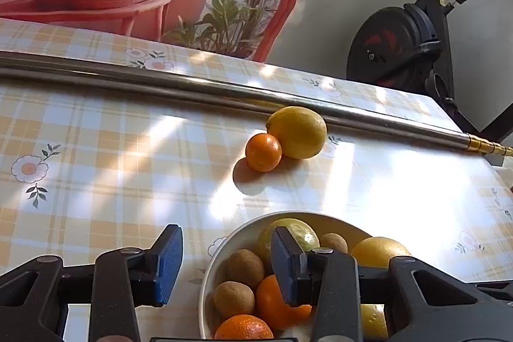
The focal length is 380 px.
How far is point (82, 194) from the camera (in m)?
0.282
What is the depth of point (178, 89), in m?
0.404
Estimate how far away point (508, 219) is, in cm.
46.2
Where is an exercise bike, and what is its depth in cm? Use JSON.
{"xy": [401, 48], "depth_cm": 128.6}
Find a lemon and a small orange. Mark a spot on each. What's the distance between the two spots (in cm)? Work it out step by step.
Lemon: pixel (300, 130), depth ≈ 37.7 cm
Small orange: pixel (263, 150), depth ≈ 35.4 cm
Difference across the image ≈ 4.5 cm
Depth difference = 37.7 − 35.4 = 2.3 cm
Distance = √(difference across the image² + depth difference²) = √(4.5² + 2.3²) = 5.1 cm
